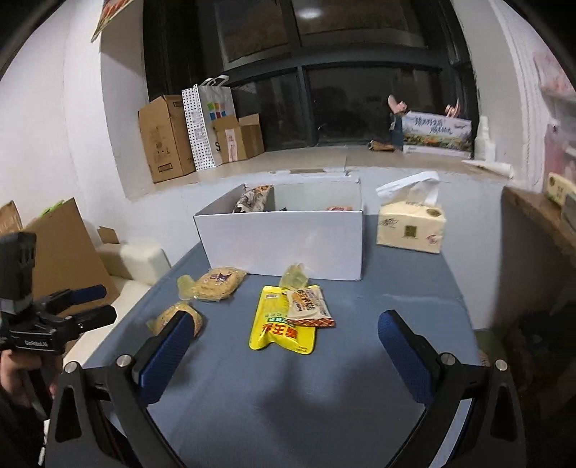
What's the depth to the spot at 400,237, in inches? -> In this image, the depth of the spot at 400,237 is roughly 14.8 inches.
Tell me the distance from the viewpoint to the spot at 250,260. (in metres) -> The spot at 250,260 appears at a camera distance of 0.379 metres.
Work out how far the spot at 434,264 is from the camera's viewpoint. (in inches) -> The spot at 434,264 is at a depth of 13.2 inches.
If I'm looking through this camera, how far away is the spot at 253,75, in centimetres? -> The spot at 253,75 lies at roughly 84.3 centimetres from the camera.
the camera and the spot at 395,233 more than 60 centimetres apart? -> No
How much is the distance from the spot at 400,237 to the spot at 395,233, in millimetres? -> The Euclidean distance from the spot at 400,237 to the spot at 395,233 measures 12 millimetres.
